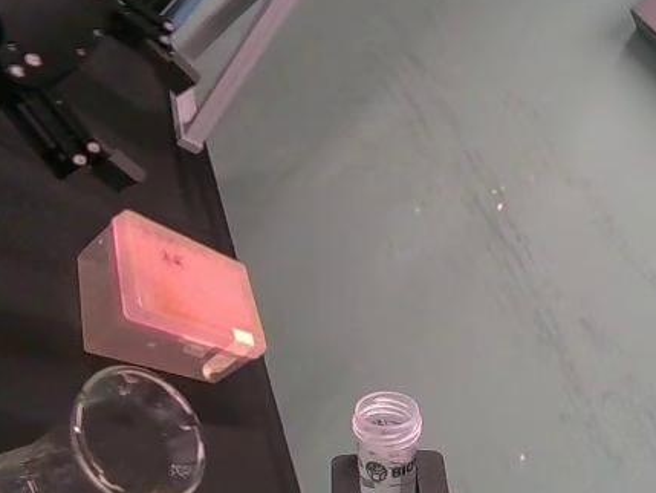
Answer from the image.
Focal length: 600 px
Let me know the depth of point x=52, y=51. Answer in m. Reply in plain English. In camera coordinates, point x=52, y=51 has a depth of 0.270 m.
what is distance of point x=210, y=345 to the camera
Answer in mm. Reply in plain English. Point x=210, y=345 is at a depth of 408 mm.
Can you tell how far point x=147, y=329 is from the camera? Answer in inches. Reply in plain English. Along the camera's viewing axis, point x=147, y=329 is 14.8 in out.
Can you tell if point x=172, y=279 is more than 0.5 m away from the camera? no
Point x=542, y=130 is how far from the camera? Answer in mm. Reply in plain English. Point x=542, y=130 is at a depth of 819 mm.
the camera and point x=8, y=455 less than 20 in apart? yes
